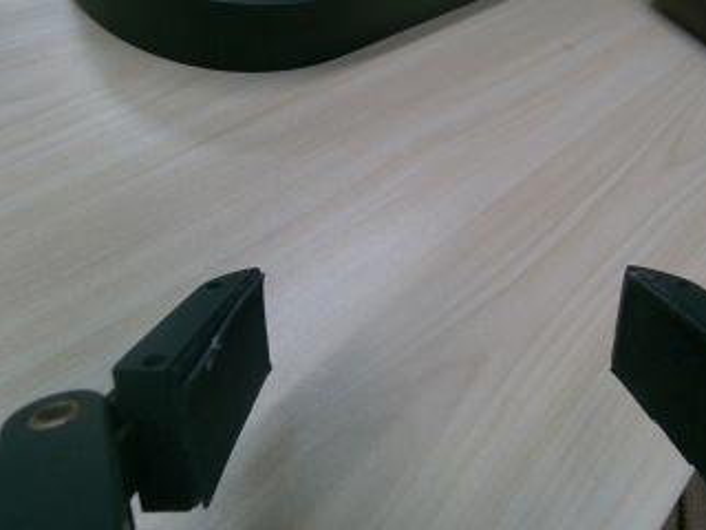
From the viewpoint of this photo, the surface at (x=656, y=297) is 3.1 inches away.
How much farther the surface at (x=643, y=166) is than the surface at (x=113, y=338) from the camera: 2.4 inches.
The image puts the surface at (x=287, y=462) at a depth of 5.2 inches.
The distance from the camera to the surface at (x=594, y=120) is 8.4 inches.
